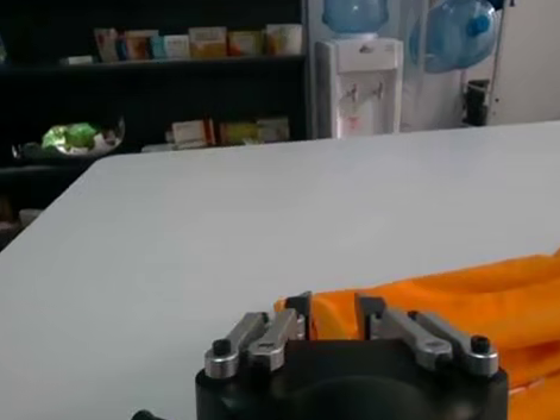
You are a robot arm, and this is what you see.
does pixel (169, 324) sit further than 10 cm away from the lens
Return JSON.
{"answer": true}
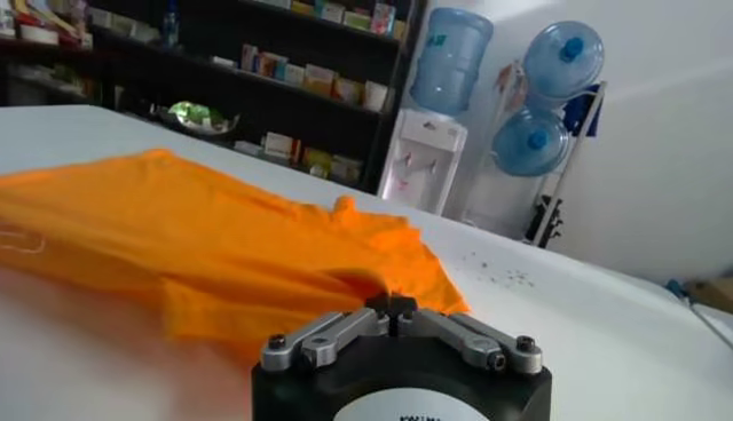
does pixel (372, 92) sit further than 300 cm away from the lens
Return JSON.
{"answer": false}
